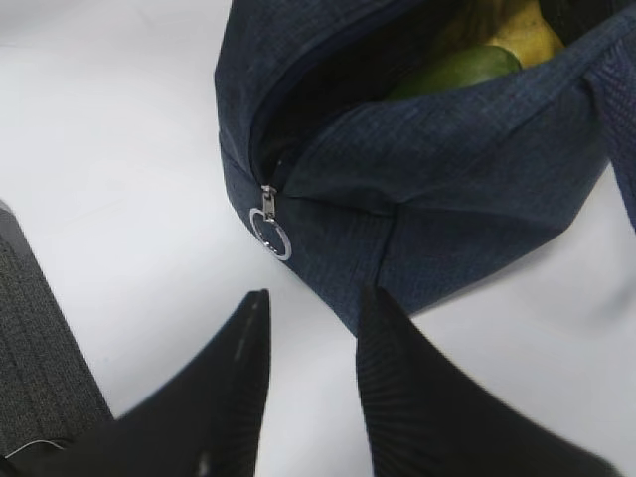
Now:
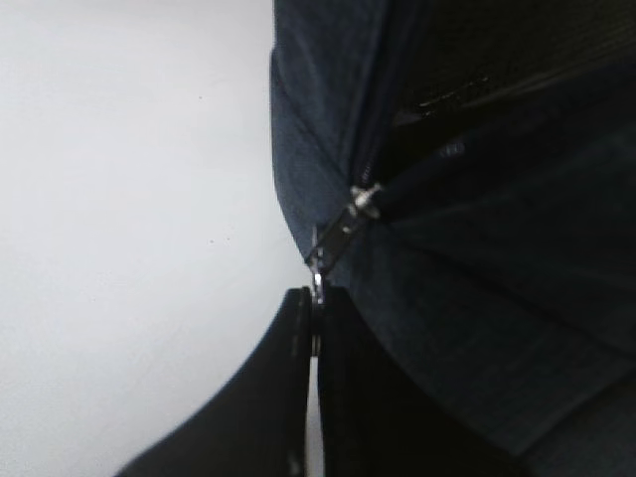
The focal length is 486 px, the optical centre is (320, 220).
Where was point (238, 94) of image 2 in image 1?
[190, 134]
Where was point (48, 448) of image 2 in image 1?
[114, 358]
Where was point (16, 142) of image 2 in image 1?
[41, 185]
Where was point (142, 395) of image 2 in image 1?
[164, 322]
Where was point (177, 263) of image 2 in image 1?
[170, 247]
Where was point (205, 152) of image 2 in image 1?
[174, 176]
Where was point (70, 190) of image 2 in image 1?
[88, 212]
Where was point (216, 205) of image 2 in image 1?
[188, 209]
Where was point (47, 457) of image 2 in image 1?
[114, 363]
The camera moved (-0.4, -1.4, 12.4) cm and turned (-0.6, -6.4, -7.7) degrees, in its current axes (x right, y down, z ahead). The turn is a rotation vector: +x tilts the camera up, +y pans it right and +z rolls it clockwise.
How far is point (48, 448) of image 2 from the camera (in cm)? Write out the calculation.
Match in image 1: (114, 358)
Lens distortion: small
With the camera's turn undone = (114, 358) rotated by (0.6, 6.4, 7.7) degrees = (160, 323)
Disparity in y = 323 - 448 = -125 px
Pixels from centre = 323 - 220 = 103 px
Depth = (focal length * move down - pixels from centre * move ahead) / disparity = (486 * (-1.4) - 103 * 12.4) / (-125) = (-680.4 - 1277.2) / (-125) = -1957.6 / (-125) = 15.7 cm
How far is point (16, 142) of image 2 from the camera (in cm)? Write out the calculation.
Match in image 1: (41, 185)
Lens distortion: small
With the camera's turn undone = (41, 185) rotated by (0.6, 6.4, 7.7) degrees = (116, 150)
Disparity in x = 116 - 16 = 100 px
Pixels from centre = 116 - 320 = -204 px
Depth = (focal length * move right - pixels from centre * move ahead) / disparity = (486 * (-0.4) - (-204) * 12.4) / 100 = (-194.4 - (-2529.6)) / 100 = 2335.2 / 100 = 23.4 cm
